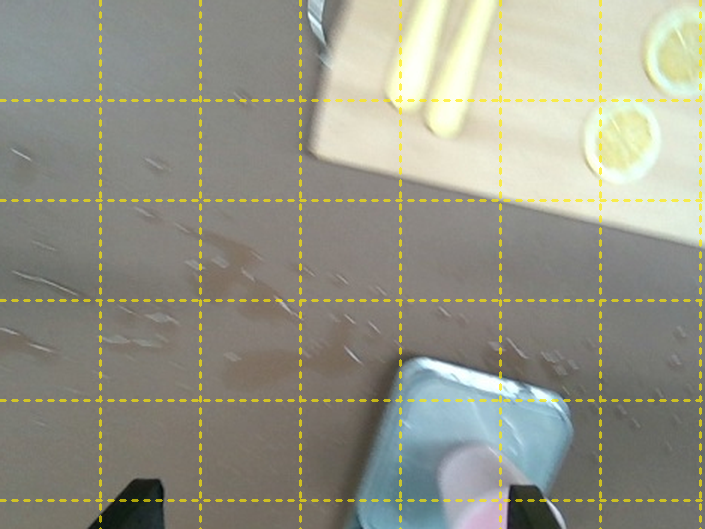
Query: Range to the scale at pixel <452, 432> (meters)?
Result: 0.447 meters.
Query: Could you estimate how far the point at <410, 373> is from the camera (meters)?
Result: 0.452 meters.
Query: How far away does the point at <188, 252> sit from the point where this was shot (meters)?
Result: 0.446 meters.
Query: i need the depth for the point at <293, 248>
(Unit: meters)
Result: 0.450 meters.
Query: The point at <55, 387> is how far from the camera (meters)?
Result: 0.459 meters.
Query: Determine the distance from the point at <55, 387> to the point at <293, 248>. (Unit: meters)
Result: 0.217 meters.
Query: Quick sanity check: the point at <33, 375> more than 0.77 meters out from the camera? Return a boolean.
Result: False
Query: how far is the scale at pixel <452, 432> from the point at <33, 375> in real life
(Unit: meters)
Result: 0.328 meters.
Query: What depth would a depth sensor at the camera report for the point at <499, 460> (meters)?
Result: 0.424 meters.
